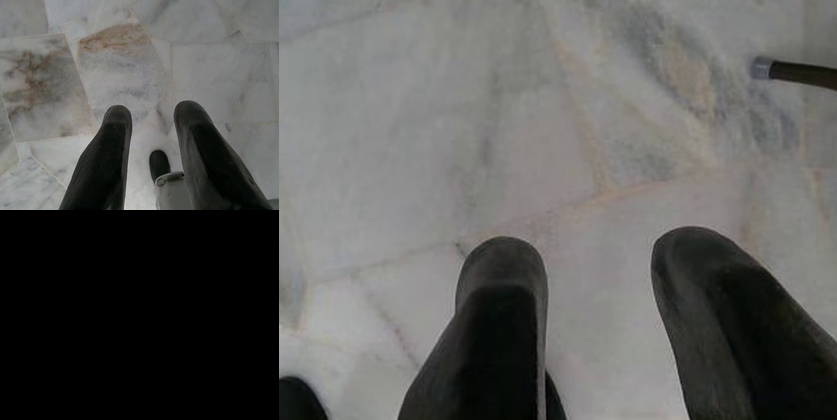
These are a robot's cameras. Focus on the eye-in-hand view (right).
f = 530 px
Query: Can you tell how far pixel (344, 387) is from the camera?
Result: 62.0 centimeters
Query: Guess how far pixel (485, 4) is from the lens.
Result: 68.1 centimeters
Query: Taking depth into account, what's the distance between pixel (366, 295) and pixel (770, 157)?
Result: 53.0 centimeters
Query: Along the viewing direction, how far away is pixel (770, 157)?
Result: 66.7 centimeters
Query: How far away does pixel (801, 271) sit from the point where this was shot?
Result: 65.4 centimeters
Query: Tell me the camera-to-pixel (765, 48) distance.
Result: 68.3 centimeters
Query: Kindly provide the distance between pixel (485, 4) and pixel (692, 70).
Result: 27.7 centimeters
